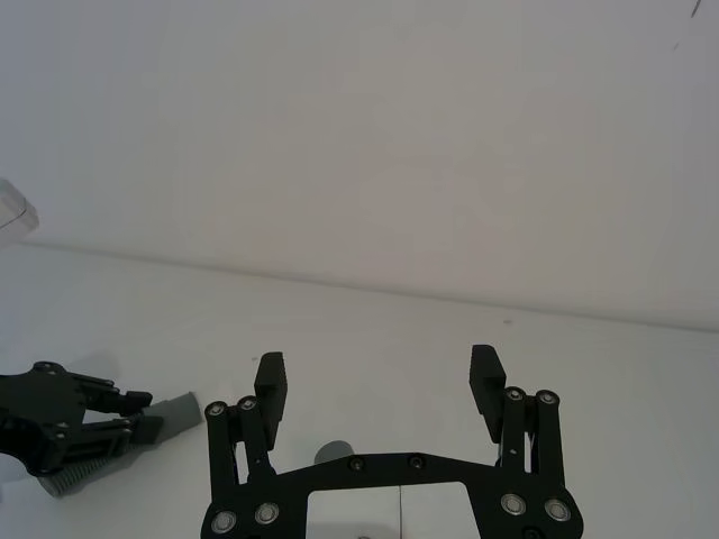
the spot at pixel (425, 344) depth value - 410 millimetres.
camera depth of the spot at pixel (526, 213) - 450 millimetres.
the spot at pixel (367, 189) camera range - 472 millimetres.
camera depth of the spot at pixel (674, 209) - 419 millimetres.
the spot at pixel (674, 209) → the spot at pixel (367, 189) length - 298 millimetres.
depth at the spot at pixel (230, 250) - 551 millimetres.
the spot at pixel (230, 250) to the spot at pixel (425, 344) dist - 277 millimetres.
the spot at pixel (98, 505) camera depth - 278 millimetres.
